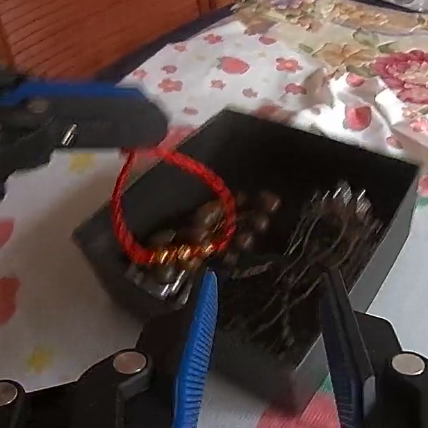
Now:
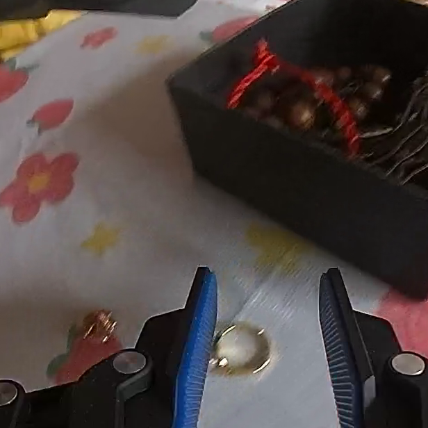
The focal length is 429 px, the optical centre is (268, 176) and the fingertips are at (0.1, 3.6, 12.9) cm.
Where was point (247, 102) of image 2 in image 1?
[145, 244]
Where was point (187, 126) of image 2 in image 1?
[95, 269]
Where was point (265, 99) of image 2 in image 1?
[163, 236]
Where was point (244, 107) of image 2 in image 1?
[142, 249]
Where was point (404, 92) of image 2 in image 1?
[301, 209]
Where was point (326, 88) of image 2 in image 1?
[224, 213]
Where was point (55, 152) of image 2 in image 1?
[0, 273]
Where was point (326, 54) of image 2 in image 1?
[229, 173]
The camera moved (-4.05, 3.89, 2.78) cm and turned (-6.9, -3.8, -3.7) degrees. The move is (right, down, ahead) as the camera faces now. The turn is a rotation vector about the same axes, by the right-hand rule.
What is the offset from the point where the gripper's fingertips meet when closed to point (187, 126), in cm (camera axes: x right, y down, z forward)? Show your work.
In image 1: (95, 269)
Lens distortion: too large to triangulate
Depth ≈ 18.2 cm
Right of the camera = (x - centre x) × depth / focal length = (187 - 268) × 18.2 / 429 = -3.4 cm
Down from the camera = (y - centre y) × depth / focal length = (126 - 176) × 18.2 / 429 = -2.1 cm
Offset = (right, down, depth) - fingertips = (-3.4, -2.1, 18.2) - (0.1, 3.6, 12.9) = (-3.5, -5.7, 5.3) cm
Between the fingers? no
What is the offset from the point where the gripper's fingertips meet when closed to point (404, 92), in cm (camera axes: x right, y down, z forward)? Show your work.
In image 1: (301, 209)
Lens distortion: too large to triangulate
Depth ≈ 23.3 cm
Right of the camera ≈ 7.8 cm
Down from the camera ≈ -4.8 cm
Offset = (right, down, depth) - fingertips = (7.8, -4.8, 23.3) - (0.1, 3.6, 12.9) = (7.7, -8.4, 10.4) cm
Between the fingers? no
